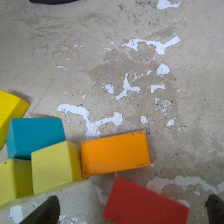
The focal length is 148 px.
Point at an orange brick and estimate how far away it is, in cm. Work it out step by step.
Pixel: (115, 153)
Edge pixels: (81, 159), (148, 148)
Size in the image = √((148 - 81)² + (159 - 148)²) = 68 px
True size ≈ 5.7 cm
Distance from the camera = focal length · true size / size in the image = 148 · 5.7 / 68 = 12.4 cm
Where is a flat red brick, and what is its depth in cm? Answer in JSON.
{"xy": [146, 213], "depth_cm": 10.9}
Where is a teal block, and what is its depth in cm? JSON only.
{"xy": [34, 136], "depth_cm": 13.0}
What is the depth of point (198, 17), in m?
0.185
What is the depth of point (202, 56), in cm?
16.7
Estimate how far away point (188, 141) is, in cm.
13.9
